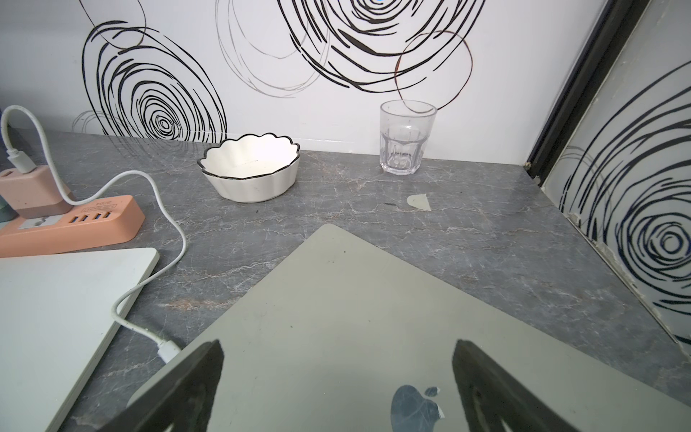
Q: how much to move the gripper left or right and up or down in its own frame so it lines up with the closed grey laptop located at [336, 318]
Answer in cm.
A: Move the gripper 0.3 centimeters left and 6.9 centimeters down.
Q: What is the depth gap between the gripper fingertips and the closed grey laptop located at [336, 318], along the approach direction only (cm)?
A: Looks like 7.8 centimeters.
